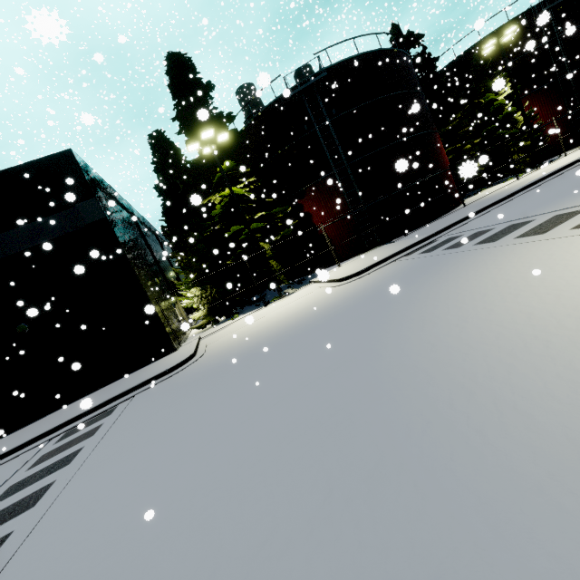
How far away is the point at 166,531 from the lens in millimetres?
3408

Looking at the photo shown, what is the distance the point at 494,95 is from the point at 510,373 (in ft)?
102

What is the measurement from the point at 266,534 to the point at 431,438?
1885 mm

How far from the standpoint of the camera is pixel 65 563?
369cm

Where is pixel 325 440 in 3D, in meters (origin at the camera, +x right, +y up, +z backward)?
(0.46, -1.92, -3.69)

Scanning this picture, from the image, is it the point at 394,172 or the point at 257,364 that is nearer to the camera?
the point at 257,364

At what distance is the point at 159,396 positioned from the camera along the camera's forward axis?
9.24 meters

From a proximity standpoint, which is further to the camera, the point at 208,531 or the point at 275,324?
the point at 275,324

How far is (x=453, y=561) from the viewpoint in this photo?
196cm

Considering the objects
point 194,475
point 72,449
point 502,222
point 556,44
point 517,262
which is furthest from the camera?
point 556,44

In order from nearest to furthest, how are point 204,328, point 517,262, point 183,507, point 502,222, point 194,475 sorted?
point 183,507 → point 194,475 → point 517,262 → point 502,222 → point 204,328

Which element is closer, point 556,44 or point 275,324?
point 275,324

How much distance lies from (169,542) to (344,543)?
2119 millimetres

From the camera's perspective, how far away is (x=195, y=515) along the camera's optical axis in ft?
11.4

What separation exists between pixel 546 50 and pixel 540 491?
3715cm

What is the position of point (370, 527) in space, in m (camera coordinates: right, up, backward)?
(0.67, -1.98, -2.41)

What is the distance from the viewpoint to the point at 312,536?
8.40 ft

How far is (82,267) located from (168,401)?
487 centimetres

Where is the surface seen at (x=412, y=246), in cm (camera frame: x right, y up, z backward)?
(596, 209, -1408)

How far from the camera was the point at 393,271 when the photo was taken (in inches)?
448

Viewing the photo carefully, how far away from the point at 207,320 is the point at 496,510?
19.6m

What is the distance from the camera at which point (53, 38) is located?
140 cm

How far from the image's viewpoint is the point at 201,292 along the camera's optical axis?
1975 cm
